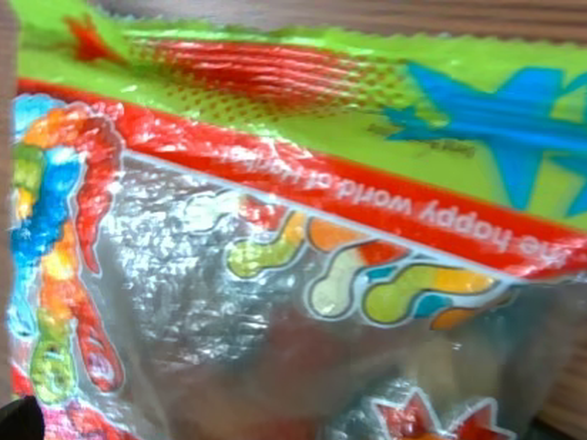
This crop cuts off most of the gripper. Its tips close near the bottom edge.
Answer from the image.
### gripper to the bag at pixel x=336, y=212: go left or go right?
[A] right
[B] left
[A]

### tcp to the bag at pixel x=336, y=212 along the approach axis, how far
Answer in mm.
8 mm

